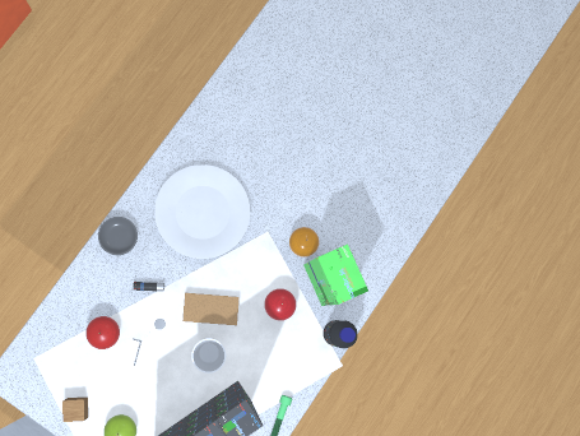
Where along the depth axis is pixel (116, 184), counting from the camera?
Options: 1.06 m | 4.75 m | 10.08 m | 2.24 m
2.24 m

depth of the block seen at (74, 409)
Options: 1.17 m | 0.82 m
1.17 m

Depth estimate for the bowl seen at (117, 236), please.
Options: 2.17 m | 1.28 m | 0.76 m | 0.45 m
1.28 m

